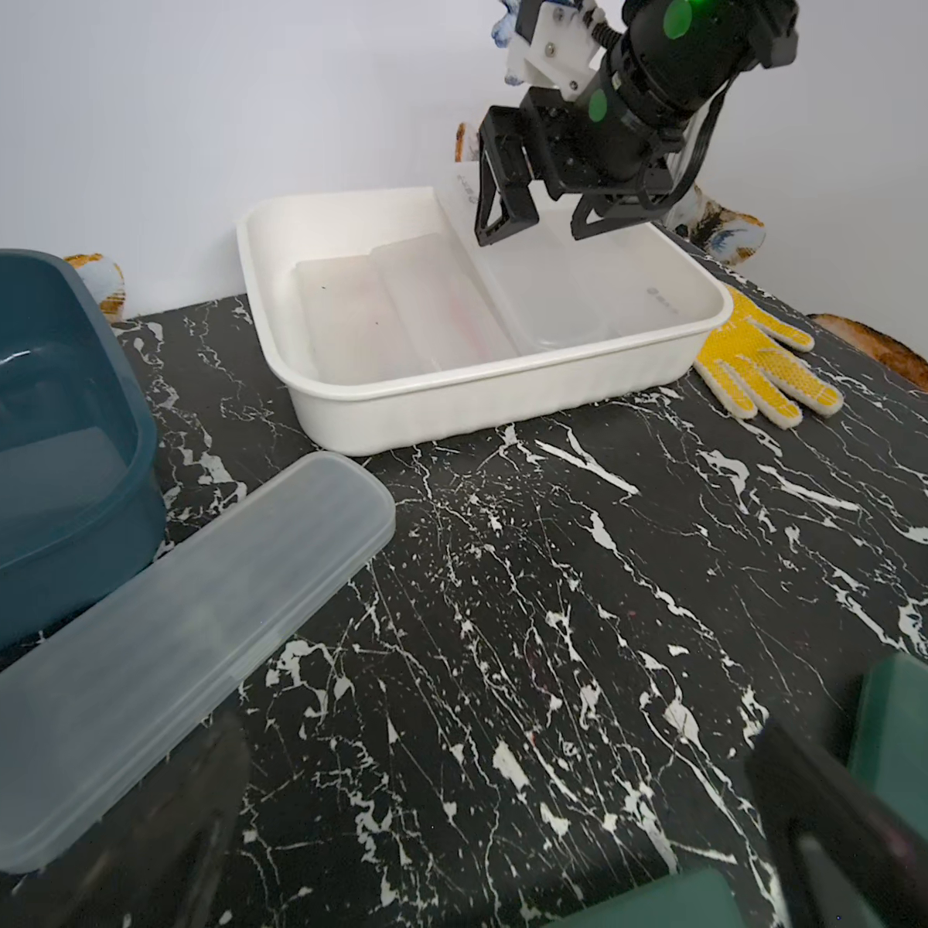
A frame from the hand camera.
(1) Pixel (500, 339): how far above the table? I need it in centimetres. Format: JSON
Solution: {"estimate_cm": 4.5}
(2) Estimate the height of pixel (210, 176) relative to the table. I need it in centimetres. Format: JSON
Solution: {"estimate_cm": 8.1}
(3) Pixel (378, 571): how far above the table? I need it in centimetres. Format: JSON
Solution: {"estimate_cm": 0.0}
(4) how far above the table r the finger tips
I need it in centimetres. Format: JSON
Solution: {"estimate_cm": 16.6}
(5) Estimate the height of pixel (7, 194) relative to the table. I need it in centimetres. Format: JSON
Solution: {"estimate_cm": 8.4}
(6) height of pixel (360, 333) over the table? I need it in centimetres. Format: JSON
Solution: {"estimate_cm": 3.2}
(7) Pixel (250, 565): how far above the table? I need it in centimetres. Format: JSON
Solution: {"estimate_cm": 1.5}
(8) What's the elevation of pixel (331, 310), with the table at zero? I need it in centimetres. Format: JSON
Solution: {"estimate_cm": 3.2}
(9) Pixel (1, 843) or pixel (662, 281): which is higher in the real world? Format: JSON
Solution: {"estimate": "pixel (662, 281)"}
